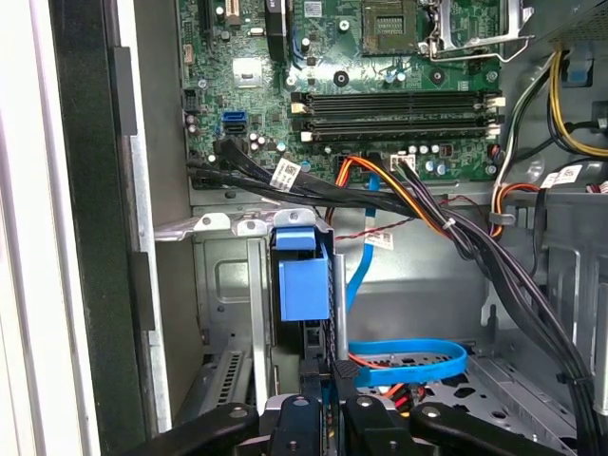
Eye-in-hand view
- The point at x=174, y=106 or the point at x=137, y=323, farther from camera? Tell me briefly.
- The more distant is the point at x=174, y=106.
- which of the point at x=76, y=313 and the point at x=233, y=413 does the camera see from farther away
Tell me briefly.
- The point at x=76, y=313, it's more distant.
- Figure out whether the disk at x=302, y=285 or the point at x=470, y=435 is nearer the camera. Tell me briefly.
- Going with the point at x=470, y=435.
- Let me check the distance from the point at x=76, y=313 to the disk at x=302, y=285. Tell me briefly.
- Somewhere around 91 millimetres.
- How far does the point at x=109, y=433 lie from the point of view of this shot? Tell me briefly.
- Roughly 149 millimetres from the viewpoint.
